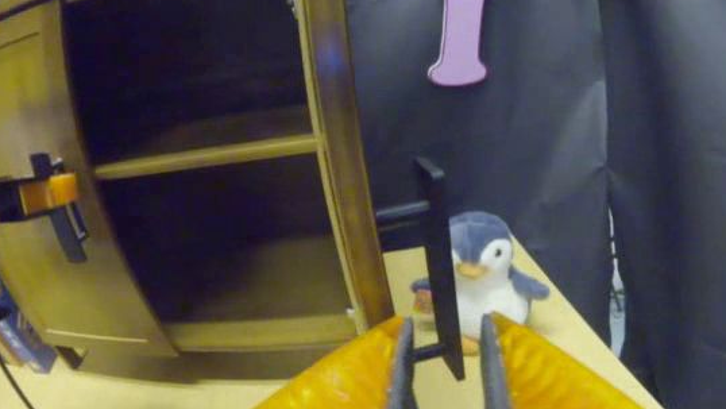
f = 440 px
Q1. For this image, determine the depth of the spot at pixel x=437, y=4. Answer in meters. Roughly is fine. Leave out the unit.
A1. 0.95

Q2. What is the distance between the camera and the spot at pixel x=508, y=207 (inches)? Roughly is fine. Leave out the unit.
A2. 46

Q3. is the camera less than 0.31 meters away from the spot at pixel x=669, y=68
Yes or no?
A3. No.

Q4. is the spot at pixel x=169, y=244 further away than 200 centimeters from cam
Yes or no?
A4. No.

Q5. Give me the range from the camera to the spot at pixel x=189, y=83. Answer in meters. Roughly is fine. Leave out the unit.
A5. 0.70

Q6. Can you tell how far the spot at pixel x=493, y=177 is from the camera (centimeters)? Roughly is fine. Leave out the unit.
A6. 114

